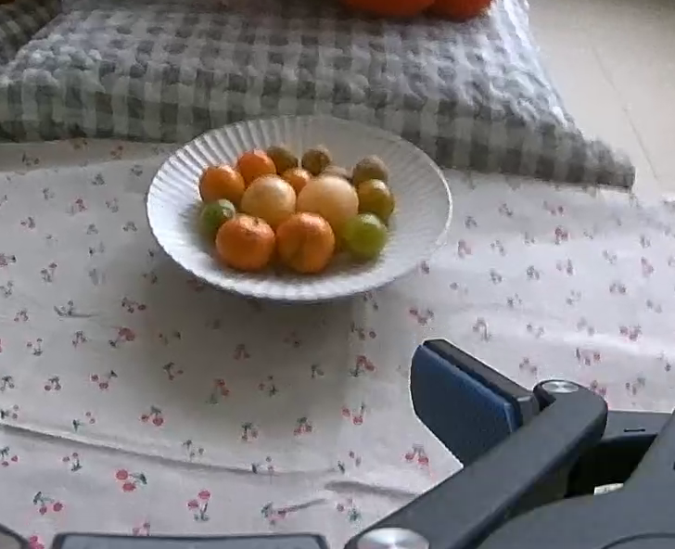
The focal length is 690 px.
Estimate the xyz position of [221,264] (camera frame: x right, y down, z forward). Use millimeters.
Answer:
(-75, -6, 441)

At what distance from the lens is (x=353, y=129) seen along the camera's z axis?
55.2cm

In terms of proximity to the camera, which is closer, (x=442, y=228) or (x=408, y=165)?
(x=442, y=228)

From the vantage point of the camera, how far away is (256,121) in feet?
1.81

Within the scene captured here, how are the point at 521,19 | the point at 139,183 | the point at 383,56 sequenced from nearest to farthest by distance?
the point at 139,183 < the point at 383,56 < the point at 521,19

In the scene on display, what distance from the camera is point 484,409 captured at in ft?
0.37

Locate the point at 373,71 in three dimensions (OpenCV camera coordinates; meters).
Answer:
(0.035, -0.176, 0.590)

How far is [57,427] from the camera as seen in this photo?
0.37 m

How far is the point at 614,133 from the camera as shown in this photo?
1452 millimetres

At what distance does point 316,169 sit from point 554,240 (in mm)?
198

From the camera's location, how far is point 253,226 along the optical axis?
43.4cm

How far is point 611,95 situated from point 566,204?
1202 mm

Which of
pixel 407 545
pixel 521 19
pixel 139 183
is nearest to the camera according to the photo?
pixel 407 545

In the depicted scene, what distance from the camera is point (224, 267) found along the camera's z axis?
0.44 m

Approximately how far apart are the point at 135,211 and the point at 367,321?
0.21 m

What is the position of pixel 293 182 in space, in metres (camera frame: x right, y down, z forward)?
(-0.032, -0.067, 0.502)

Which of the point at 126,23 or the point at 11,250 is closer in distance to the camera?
the point at 11,250

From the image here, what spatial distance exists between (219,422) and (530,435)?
319 millimetres

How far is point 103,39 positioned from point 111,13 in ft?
0.22

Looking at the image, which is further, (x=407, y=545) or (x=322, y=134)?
(x=322, y=134)

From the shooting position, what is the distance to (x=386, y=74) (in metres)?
0.59

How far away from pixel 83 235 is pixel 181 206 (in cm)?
8.6

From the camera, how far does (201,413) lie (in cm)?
39.0
